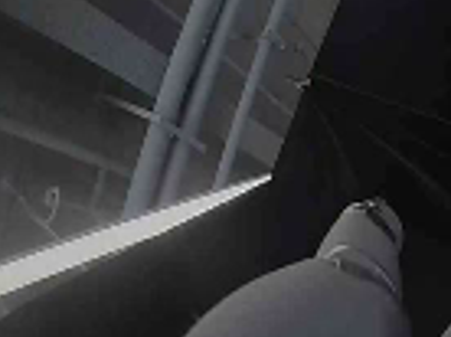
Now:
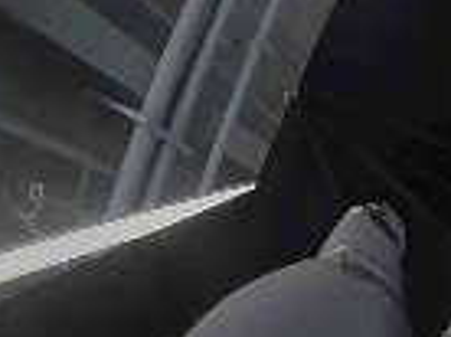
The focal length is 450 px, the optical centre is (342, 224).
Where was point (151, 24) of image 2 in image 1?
[161, 23]
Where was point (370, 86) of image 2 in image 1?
[383, 71]
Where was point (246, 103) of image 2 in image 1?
[257, 96]
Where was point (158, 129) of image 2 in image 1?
[171, 127]
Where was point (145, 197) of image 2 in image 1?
[160, 196]
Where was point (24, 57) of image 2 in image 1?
[35, 63]
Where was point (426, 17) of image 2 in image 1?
[436, 0]
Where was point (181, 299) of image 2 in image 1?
[202, 293]
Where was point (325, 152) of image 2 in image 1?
[340, 139]
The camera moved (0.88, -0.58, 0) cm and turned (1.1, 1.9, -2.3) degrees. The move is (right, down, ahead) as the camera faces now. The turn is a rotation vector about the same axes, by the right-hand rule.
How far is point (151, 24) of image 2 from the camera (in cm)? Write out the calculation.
In image 1: (161, 23)
Lens distortion: too large to triangulate
Depth ≈ 237.9 cm
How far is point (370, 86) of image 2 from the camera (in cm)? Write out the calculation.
In image 1: (383, 71)
Lens distortion: too large to triangulate
Depth ≈ 135.5 cm
